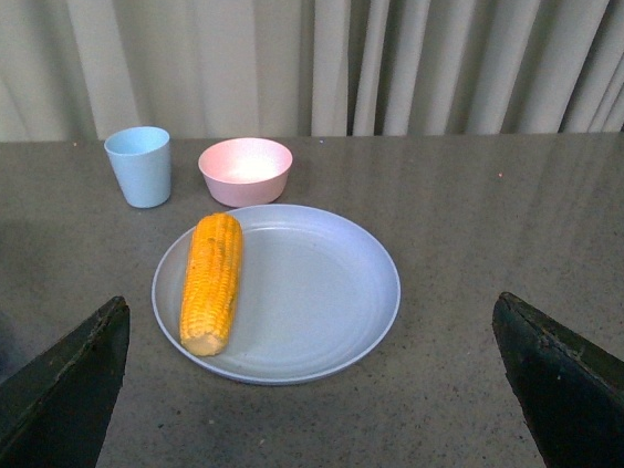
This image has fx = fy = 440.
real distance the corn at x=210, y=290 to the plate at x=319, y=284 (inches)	5
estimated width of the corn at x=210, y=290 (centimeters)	4
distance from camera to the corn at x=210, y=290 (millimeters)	365
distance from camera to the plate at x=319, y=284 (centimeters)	43
